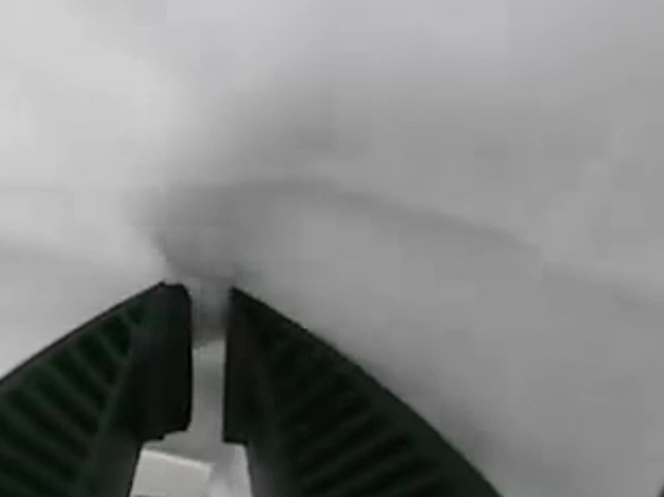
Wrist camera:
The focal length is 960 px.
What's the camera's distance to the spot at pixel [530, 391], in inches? 5 in.
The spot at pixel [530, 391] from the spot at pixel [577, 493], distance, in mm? 20 mm.
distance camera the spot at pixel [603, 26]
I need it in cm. 11 cm.
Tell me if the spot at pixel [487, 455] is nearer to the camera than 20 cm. Yep.
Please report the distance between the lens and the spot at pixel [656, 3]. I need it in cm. 11 cm.
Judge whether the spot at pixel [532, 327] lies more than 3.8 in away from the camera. Yep.
